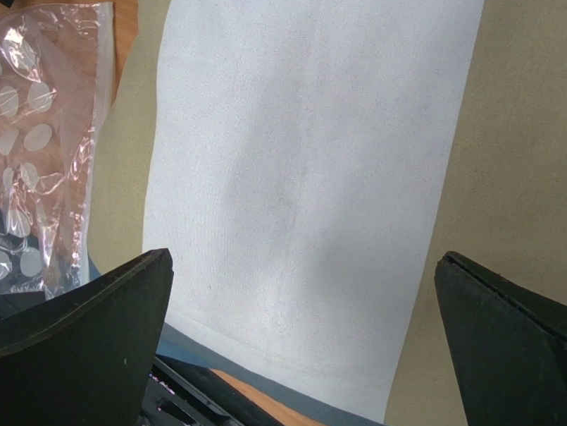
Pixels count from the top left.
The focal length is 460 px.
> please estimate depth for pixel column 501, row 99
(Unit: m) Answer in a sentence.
Pixel column 501, row 99 sits 0.146 m from the camera.
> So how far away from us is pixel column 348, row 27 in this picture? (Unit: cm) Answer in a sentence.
Measured from the camera, pixel column 348, row 27 is 16.2 cm away.
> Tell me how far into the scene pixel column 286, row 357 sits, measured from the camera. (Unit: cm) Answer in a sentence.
The depth of pixel column 286, row 357 is 20.5 cm.
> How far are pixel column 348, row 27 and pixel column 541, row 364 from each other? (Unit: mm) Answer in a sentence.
The segment joining pixel column 348, row 27 and pixel column 541, row 364 has a length of 127 mm.
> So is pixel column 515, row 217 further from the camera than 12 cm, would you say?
Yes
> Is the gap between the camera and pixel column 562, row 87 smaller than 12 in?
Yes
